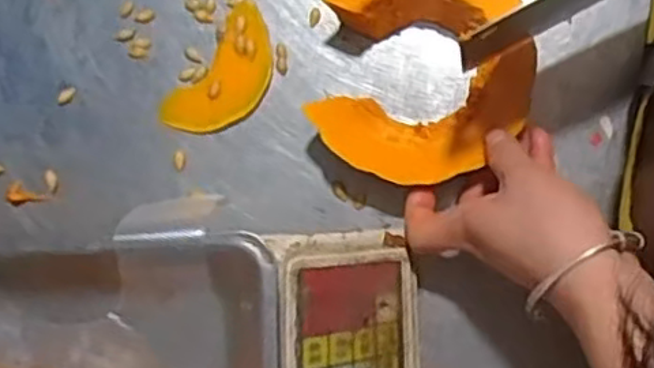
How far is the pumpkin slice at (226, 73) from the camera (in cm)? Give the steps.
Endpoints: (254, 2), (163, 124)
Physical size ≈ 9.6 cm
Size in pixels = sqrt((254 - 163)^2 + (124 - 2)^2) = 152 px
Focal length ≈ 770 px
Distance from the camera = focal length * physical size / size in pixels = 770 * 9.6 / 152 = 48.6 cm
